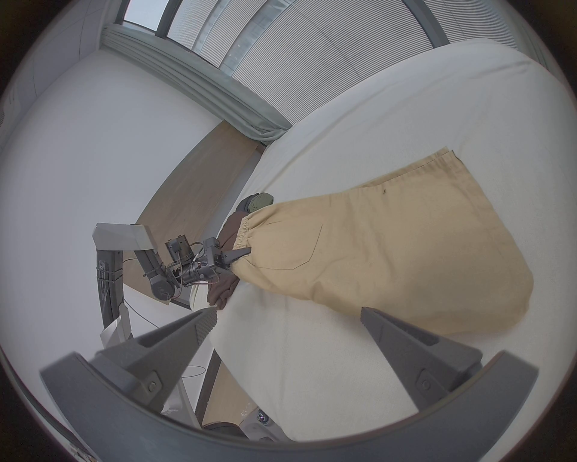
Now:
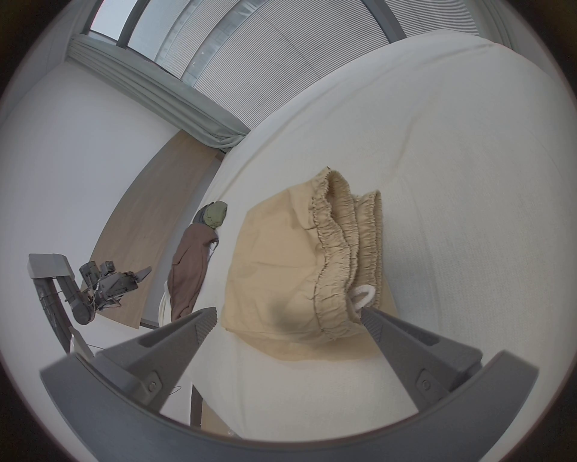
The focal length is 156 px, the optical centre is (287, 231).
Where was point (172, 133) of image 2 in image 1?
[215, 123]
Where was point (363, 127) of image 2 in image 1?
[417, 140]
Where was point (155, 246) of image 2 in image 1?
[194, 229]
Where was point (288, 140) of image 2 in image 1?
[339, 140]
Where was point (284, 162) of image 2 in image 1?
[336, 163]
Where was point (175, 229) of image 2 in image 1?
[215, 215]
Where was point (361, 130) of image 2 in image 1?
[415, 142]
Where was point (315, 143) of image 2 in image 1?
[368, 148]
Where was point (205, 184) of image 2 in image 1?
[245, 174]
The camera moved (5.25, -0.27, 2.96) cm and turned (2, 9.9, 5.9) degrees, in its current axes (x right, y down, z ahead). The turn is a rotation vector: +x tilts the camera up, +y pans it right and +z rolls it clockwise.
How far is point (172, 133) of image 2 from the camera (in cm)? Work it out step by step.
In image 1: (215, 123)
Lens distortion: too large to triangulate
Estimated depth ≈ 97.4 cm
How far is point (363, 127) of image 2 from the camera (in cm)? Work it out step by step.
In image 1: (417, 140)
Lens distortion: too large to triangulate
Estimated depth ≈ 24.4 cm
